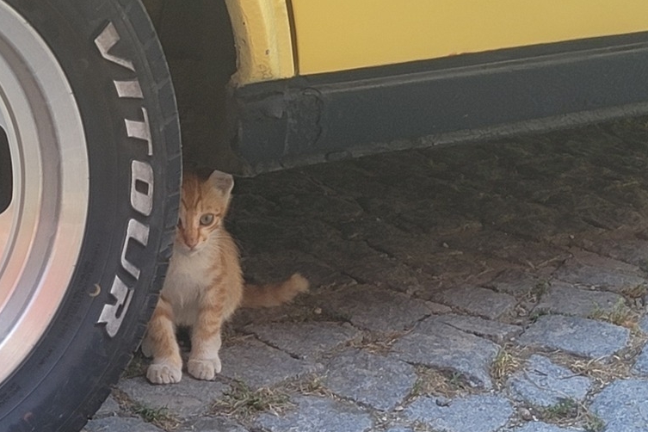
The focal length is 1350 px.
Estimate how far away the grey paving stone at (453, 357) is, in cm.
333.4
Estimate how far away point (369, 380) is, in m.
3.193
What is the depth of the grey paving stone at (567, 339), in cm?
341.5
